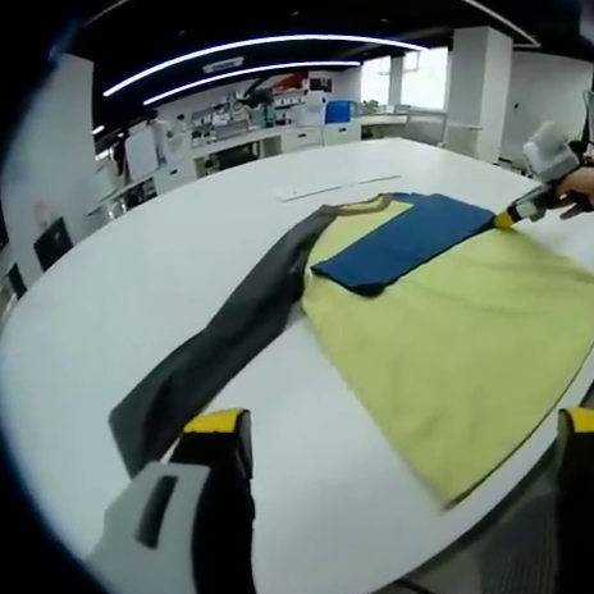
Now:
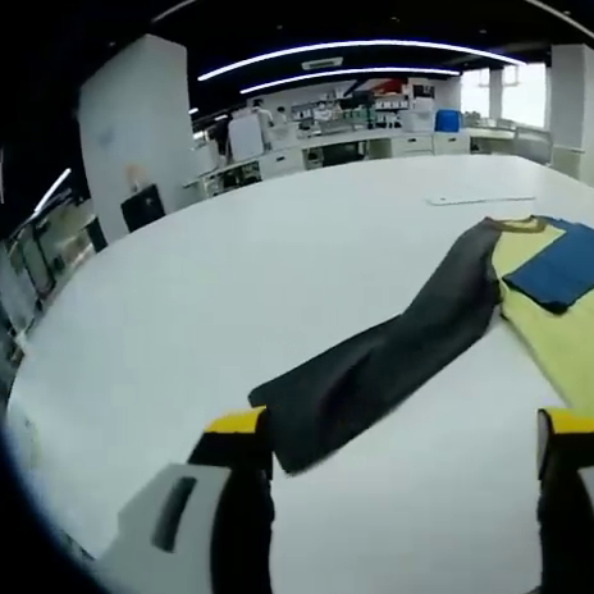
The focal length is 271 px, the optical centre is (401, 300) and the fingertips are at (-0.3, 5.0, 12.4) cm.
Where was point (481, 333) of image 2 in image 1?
[281, 330]
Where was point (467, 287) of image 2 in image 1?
[270, 285]
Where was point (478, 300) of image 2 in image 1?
[277, 296]
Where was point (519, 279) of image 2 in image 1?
[331, 266]
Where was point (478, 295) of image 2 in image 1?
[278, 291]
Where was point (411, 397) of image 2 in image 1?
[209, 406]
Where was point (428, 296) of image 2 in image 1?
[234, 301]
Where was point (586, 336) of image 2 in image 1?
[402, 316]
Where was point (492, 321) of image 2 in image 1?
[291, 317]
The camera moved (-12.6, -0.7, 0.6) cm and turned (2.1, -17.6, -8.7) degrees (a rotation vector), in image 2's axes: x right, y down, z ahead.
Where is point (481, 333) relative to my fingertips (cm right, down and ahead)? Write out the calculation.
Match in image 1: (281, 330)
Lens distortion: too large to triangulate
Depth ~ 26.2 cm
Right of the camera ~ 8.0 cm
Down from the camera ~ 3.4 cm
Offset = (right, down, depth) - fingertips = (8.0, 3.4, 26.2) - (-0.3, 5.0, 12.4) = (8.3, -1.6, 13.8) cm
Between the fingers? no
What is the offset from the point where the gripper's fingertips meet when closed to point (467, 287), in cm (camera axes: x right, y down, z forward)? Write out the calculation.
Match in image 1: (270, 285)
Lens distortion: too large to triangulate
Depth ~ 29.7 cm
Right of the camera ~ 7.4 cm
Down from the camera ~ -1.4 cm
Offset = (right, down, depth) - fingertips = (7.4, -1.4, 29.7) - (-0.3, 5.0, 12.4) = (7.7, -6.4, 17.3) cm
Between the fingers? no
